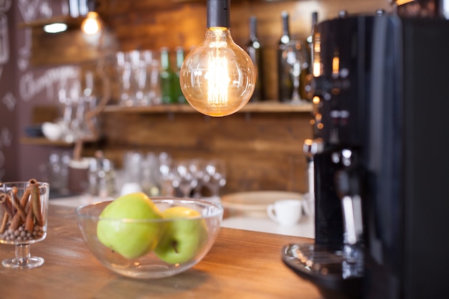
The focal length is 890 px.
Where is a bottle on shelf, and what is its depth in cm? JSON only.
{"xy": [290, 65], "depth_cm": 254.4}
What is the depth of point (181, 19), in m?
2.967
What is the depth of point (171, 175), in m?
2.738
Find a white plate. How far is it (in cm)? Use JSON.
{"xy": [254, 201], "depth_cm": 257.6}
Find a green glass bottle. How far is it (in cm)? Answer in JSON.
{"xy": [176, 78], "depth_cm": 288.1}
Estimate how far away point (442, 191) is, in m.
1.464
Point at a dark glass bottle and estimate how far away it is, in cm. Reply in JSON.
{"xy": [285, 62], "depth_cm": 255.9}
